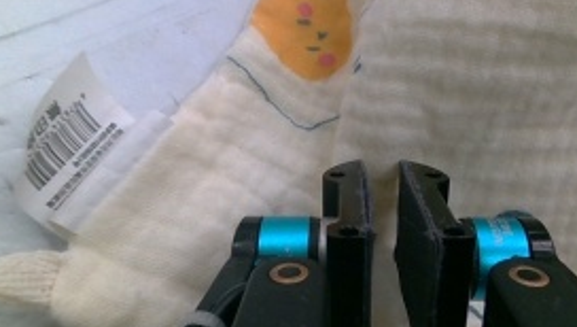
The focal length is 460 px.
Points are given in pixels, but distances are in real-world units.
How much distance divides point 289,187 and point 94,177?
0.043 meters

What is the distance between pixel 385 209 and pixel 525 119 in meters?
0.039

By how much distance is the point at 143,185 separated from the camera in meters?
0.105

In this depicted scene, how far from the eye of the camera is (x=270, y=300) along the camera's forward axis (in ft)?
0.207

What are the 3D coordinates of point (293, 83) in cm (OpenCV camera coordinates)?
(0.2, -2.2, 13.0)

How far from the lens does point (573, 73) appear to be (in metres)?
0.098

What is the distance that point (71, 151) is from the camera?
104mm

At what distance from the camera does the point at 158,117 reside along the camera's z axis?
0.114 metres

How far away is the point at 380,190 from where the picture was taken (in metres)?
0.099

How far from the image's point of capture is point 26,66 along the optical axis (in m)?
0.110

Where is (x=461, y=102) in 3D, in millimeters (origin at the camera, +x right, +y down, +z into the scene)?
(38, -13, 99)

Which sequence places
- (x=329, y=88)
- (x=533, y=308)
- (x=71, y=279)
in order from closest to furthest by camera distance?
1. (x=533, y=308)
2. (x=71, y=279)
3. (x=329, y=88)

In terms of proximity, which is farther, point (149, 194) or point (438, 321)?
point (149, 194)

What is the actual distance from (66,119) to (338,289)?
0.073 metres

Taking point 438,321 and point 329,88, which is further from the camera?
point 329,88

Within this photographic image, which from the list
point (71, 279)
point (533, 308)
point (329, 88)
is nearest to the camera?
point (533, 308)

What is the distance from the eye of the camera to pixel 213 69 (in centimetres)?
12.4

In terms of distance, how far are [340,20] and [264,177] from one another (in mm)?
50

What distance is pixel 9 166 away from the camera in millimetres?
100

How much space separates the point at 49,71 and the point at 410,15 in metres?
0.082

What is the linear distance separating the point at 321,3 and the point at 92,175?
7.5 cm

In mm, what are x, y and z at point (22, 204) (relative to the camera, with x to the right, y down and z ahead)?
(-53, 8, 97)

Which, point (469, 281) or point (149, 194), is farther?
point (149, 194)
